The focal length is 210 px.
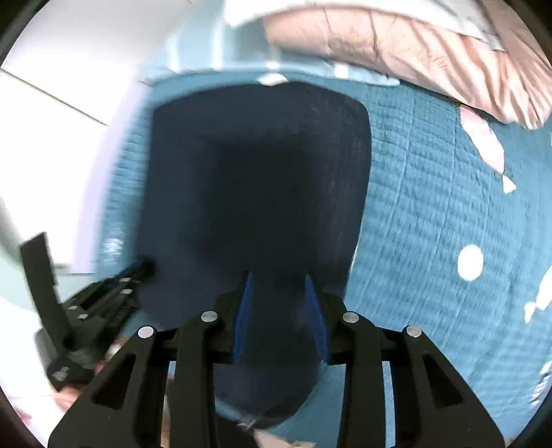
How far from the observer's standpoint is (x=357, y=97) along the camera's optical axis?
0.224 meters

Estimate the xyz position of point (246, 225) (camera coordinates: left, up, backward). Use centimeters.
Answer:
(2.5, -0.1, -18.0)

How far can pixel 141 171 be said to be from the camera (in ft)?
1.010

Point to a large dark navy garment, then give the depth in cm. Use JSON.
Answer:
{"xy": [259, 165], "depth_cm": 17.7}

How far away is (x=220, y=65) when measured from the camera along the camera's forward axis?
0.284 m

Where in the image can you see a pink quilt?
[414,45]

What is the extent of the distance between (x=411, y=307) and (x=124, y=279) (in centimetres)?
30.5

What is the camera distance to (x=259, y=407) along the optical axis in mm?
176

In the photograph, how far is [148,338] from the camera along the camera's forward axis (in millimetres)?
56

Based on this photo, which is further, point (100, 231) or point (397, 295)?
point (100, 231)

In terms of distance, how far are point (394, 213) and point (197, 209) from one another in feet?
0.658

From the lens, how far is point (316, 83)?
243mm

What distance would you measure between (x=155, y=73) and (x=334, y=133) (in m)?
0.405

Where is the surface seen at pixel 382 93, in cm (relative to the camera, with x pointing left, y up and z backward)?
(-13.9, 17.1, -21.3)

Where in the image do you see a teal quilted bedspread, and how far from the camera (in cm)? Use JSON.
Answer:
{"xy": [431, 206], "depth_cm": 18.7}

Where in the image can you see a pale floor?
(51, 120)

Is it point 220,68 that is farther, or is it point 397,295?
point 220,68

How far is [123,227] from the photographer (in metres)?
0.305

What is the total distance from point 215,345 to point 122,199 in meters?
0.371

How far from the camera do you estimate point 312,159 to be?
16.2 centimetres
